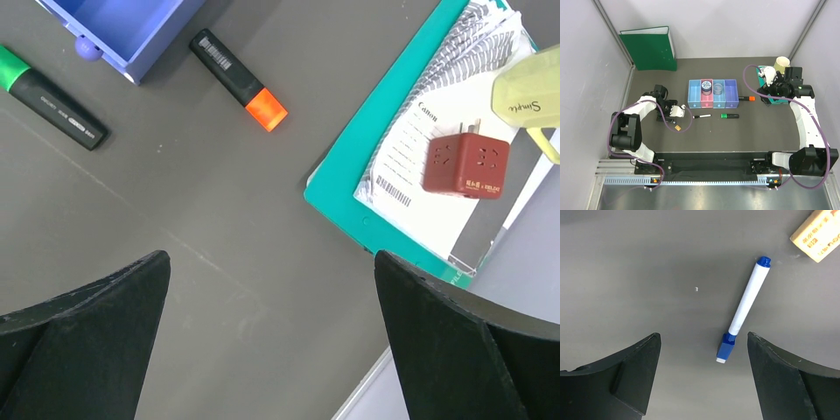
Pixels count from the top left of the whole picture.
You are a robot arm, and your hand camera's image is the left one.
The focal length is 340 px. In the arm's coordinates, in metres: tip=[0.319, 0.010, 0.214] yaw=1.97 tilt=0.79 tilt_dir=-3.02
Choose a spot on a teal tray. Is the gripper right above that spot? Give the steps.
Teal tray: pixel (342, 191)
Where the gripper would land: (221, 209)
Error right in the picture ≈ 0.123 m
Error up in the picture ≈ 0.018 m
Picture right, in the arm's axes = (cos(yaw), sin(yaw)) = (cos(1.97), sin(1.97)) = (-0.389, 0.921)
Picture up, in the arm's axes = (-sin(yaw), cos(yaw)) = (-0.921, -0.389)
Move = error right × picture right + error up × picture up = 0.123 × (-0.389, 0.921) + 0.018 × (-0.921, -0.389) = (-0.064, 0.106) m
Goal = tip + move = (0.319, 0.010) + (-0.064, 0.106) = (0.255, 0.116) m
Length of the move = √((-0.064)² + 0.106²) = 0.124 m
Lined up (within 0.02 m)? 0.124 ≥ 0.02, so no
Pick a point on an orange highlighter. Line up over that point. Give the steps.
Orange highlighter: pixel (239, 79)
Where the gripper would land: (221, 209)
Error right in the picture ≈ 0.015 m
Error up in the picture ≈ 0.122 m
Picture right, in the arm's axes = (cos(yaw), sin(yaw)) = (cos(1.97), sin(1.97)) = (-0.389, 0.921)
Picture up, in the arm's axes = (-sin(yaw), cos(yaw)) = (-0.921, -0.389)
Move = error right × picture right + error up × picture up = 0.015 × (-0.389, 0.921) + 0.122 × (-0.921, -0.389) = (-0.118, -0.034) m
Goal = tip + move = (0.319, 0.010) + (-0.118, -0.034) = (0.201, -0.024) m
Length of the move = √((-0.118)² + (-0.034)²) = 0.123 m
Lined up before moving (within 0.02 m)? 0.123 ≥ 0.02, so no
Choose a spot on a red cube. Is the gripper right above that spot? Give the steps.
Red cube: pixel (466, 165)
Where the gripper would land: (221, 209)
Error right in the picture ≈ 0.220 m
Error up in the picture ≈ 0.045 m
Picture right, in the arm's axes = (cos(yaw), sin(yaw)) = (cos(1.97), sin(1.97)) = (-0.389, 0.921)
Picture up, in the arm's axes = (-sin(yaw), cos(yaw)) = (-0.921, -0.389)
Move = error right × picture right + error up × picture up = 0.220 × (-0.389, 0.921) + 0.045 × (-0.921, -0.389) = (-0.127, 0.185) m
Goal = tip + move = (0.319, 0.010) + (-0.127, 0.185) = (0.192, 0.195) m
Length of the move = √((-0.127)² + 0.185²) = 0.224 m
Lined up (within 0.02 m)? 0.224 ≥ 0.02, so no
